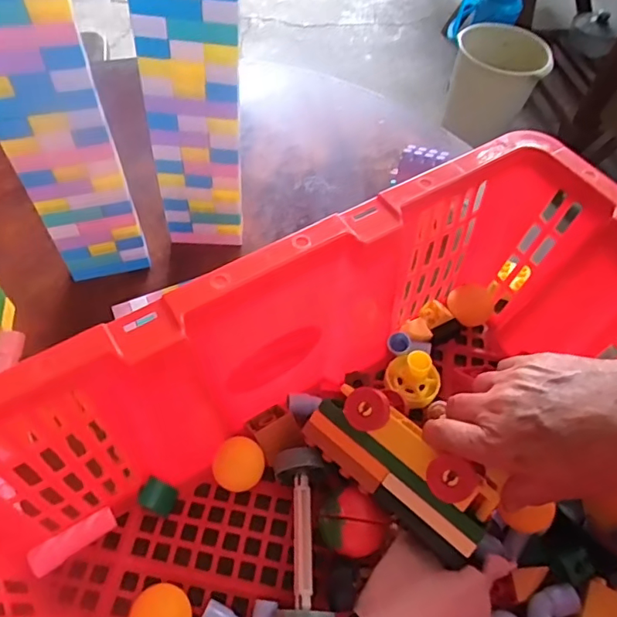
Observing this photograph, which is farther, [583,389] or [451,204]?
[451,204]

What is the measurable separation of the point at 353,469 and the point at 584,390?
0.150 m

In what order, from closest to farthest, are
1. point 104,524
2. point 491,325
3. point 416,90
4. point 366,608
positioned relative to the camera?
point 366,608 < point 104,524 < point 491,325 < point 416,90

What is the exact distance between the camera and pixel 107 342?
270 mm

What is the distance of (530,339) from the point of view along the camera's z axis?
433 mm

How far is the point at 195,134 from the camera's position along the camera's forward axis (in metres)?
0.407

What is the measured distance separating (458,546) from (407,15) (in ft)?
5.771

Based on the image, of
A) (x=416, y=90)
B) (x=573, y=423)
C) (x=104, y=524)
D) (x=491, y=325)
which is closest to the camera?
(x=573, y=423)

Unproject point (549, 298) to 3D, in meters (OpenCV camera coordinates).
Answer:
(0.188, -0.008, 0.410)

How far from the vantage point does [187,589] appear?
1.132 feet

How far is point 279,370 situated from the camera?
1.285ft

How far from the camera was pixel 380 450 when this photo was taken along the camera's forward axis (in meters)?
0.341

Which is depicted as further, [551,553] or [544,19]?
[544,19]

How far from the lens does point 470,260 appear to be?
1.469ft

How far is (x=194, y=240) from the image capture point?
0.501 meters

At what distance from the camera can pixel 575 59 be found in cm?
140.3

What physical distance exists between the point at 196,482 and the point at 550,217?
0.326 metres

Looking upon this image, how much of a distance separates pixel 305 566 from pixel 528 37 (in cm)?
128.5

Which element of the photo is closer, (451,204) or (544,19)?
(451,204)

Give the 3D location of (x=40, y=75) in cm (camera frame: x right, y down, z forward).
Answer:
(-17.0, -14.8, 32.1)

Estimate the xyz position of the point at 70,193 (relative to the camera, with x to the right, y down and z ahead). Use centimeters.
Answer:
(-18.5, -9.0, 39.8)

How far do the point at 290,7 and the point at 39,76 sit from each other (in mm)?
1566

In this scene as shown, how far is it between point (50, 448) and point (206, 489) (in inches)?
4.96
